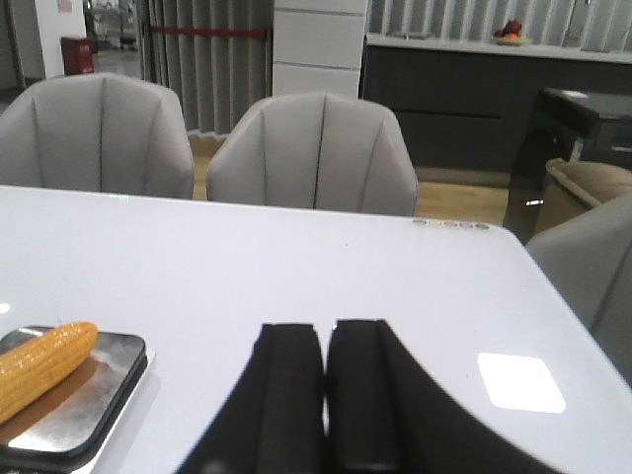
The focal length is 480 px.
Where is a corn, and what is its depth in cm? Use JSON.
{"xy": [38, 364], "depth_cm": 39.5}
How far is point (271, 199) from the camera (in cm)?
119.3
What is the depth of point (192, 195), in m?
1.119
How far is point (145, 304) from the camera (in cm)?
60.1
